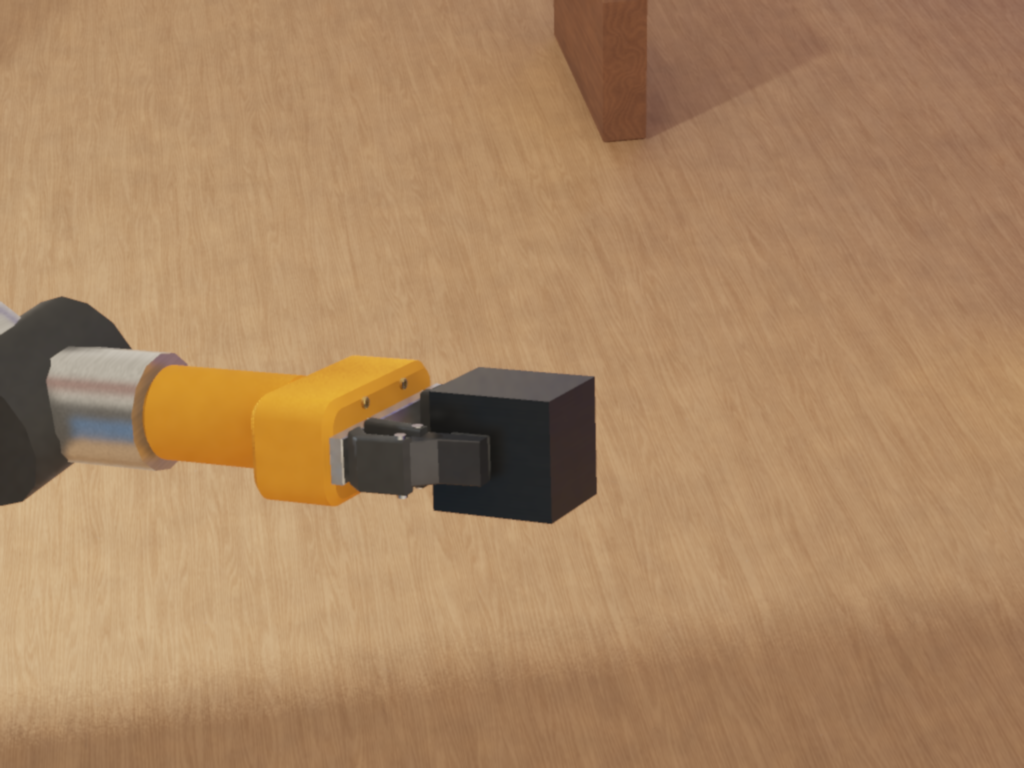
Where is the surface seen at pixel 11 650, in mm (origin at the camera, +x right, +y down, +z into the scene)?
(-522, 278, 2293)

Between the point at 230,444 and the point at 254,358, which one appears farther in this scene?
the point at 254,358

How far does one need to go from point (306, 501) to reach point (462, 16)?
2953mm

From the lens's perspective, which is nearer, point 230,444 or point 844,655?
point 230,444

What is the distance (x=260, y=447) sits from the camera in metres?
0.88

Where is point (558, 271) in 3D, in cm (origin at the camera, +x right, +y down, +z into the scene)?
(6.3, -15.2, 297.1)

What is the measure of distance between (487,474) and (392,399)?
0.230 ft

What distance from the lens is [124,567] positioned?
7.920 ft

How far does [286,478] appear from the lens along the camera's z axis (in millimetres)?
878

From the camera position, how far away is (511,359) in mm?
2775

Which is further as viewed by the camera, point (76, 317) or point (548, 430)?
point (76, 317)

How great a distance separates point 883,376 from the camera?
2.72 metres

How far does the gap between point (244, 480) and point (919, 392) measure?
0.82 meters

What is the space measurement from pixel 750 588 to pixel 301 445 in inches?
60.40

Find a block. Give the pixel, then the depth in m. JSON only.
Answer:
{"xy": [523, 442], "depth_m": 0.858}

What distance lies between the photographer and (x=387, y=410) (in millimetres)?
905

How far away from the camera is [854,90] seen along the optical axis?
345.5 cm

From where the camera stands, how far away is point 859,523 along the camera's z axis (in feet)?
8.05
